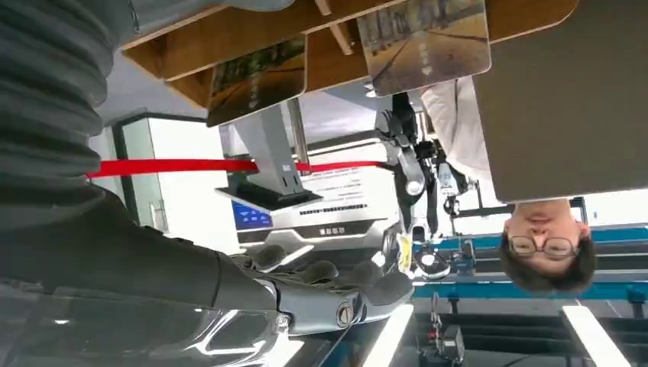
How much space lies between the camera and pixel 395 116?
2.017 meters

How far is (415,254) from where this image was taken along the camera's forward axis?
2.260 m

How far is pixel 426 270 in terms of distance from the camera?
2.223 m

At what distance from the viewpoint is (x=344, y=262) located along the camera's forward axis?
787.1cm

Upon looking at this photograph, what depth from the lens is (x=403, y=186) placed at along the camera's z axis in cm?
198.5

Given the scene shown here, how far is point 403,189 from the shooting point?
1.983 m

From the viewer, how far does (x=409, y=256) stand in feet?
7.261
